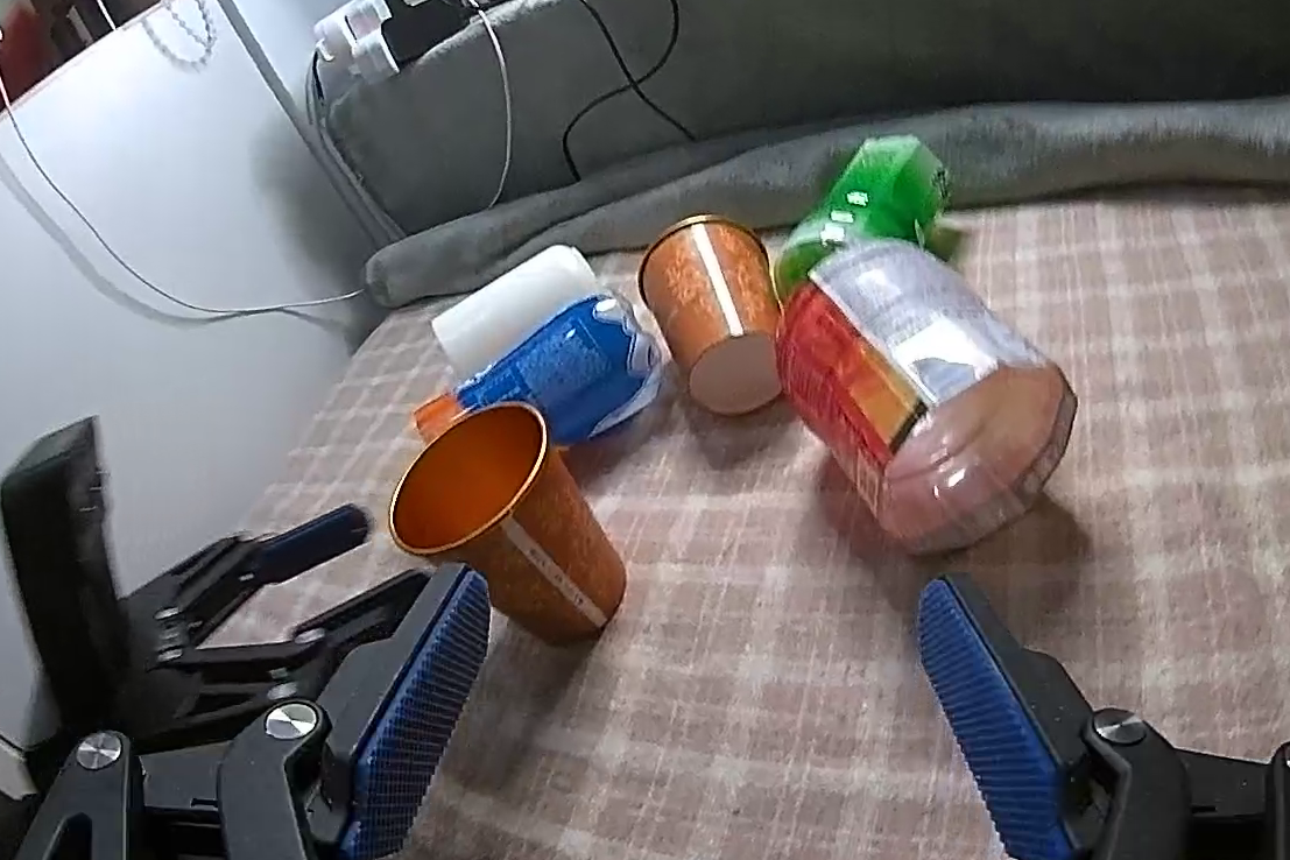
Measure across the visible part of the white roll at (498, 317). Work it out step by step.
Actual size ≈ 9.6 cm
Opposite edges: (444, 352), (587, 262)
Size in the image = √((587 − 444)² + (352 − 262)²) = 169 px
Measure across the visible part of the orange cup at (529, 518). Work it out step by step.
Actual size ≈ 9.9 cm
Opposite edges: (423, 450), (624, 579)
Size in the image = √((624 − 423)² + (579 − 450)²) = 239 px
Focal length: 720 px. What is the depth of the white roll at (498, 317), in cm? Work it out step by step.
Depth = focal length × actual size ÷ size in the image = 720 × 9.6 ÷ 169 = 40.9 cm
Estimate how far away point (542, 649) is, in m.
0.290
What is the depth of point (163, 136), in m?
0.481
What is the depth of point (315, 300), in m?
0.640
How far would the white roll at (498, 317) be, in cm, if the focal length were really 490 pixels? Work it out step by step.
Depth = focal length × actual size ÷ size in the image = 490 × 9.6 ÷ 169 = 27.8 cm
